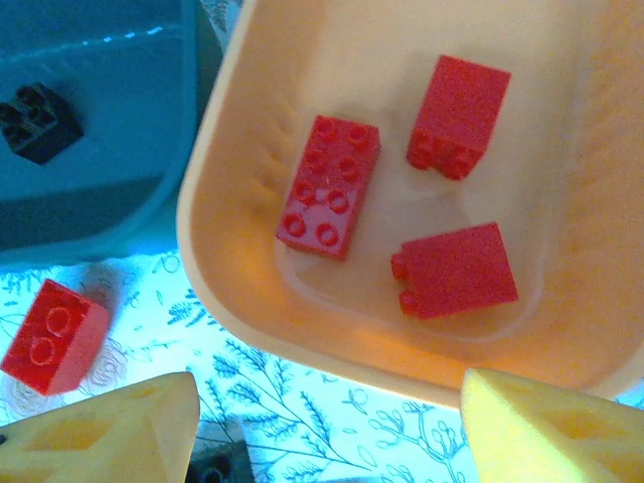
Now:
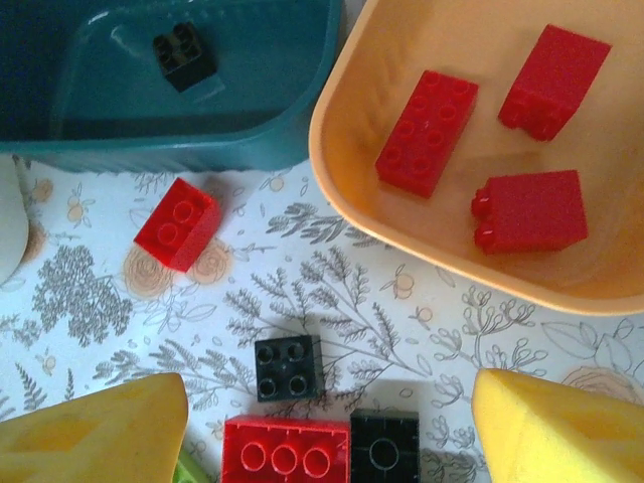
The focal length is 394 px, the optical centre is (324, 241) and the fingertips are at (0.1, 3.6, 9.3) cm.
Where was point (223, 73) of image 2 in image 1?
[94, 134]
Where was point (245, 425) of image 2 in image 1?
out of view
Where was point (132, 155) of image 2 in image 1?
out of view
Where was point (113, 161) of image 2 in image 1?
out of view
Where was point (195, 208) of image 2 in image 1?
[73, 313]
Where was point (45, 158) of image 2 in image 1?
out of view
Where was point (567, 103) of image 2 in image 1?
[474, 143]
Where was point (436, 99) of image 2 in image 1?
[332, 150]
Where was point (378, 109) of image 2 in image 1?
[272, 165]
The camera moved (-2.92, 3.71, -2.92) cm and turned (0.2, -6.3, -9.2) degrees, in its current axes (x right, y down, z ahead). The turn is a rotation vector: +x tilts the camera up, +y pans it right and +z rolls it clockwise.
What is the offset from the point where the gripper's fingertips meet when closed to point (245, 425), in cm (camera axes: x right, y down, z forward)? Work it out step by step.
Same point in image 1: out of view, so can't triangulate
Estimated depth ≈ 19.4 cm
Right of the camera = (x − centre x) × depth / focal length = (245 − 324) × 19.4 / 394 = -3.9 cm
Down from the camera = (y − centre y) × depth / focal length = (425 − 241) × 19.4 / 394 = 9.1 cm
Offset = (right, down, depth) − fingertips = (-3.9, 9.1, 19.4) − (0.1, 3.6, 9.3) = (-4.0, 5.5, 10.1) cm
Between the fingers? no
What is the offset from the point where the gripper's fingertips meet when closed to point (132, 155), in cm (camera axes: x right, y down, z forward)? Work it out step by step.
Same point in image 1: out of view, so can't triangulate
Estimated depth ≈ 21.1 cm
Right of the camera = (x − centre x) × depth / focal length = (132 − 324) × 21.1 / 394 = -10.3 cm
Down from the camera = (y − centre y) × depth / focal length = (155 − 241) × 21.1 / 394 = -4.6 cm
Offset = (right, down, depth) − fingertips = (-10.3, -4.6, 21.1) − (0.1, 3.6, 9.3) = (-10.4, -8.2, 11.8) cm
Between the fingers? no
